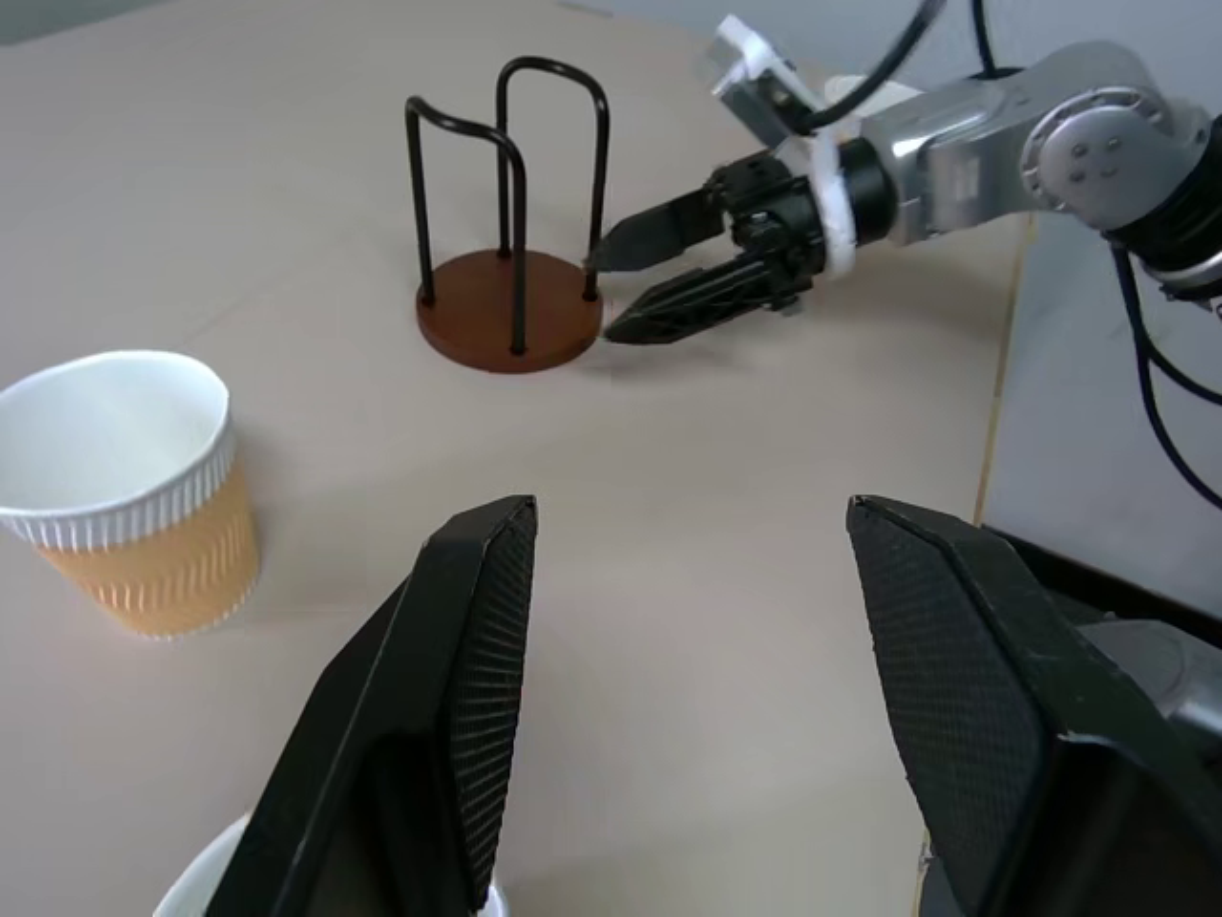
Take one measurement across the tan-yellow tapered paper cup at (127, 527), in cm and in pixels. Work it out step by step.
True size: about 10.4 cm
Edge pixels: (95, 355), (148, 635)
Size in the image = sqrt((148 - 95)^2 + (635 - 355)^2) = 285 px
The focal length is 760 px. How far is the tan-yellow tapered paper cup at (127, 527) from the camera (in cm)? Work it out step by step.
Depth = focal length * true size / size in the image = 760 * 10.4 / 285 = 27.7 cm
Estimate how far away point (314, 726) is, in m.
0.064
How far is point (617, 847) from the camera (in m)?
0.255
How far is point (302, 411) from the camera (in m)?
0.369
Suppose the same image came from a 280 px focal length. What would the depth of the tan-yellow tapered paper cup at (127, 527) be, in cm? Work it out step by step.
Depth = focal length * true size / size in the image = 280 * 10.4 / 285 = 10.2 cm
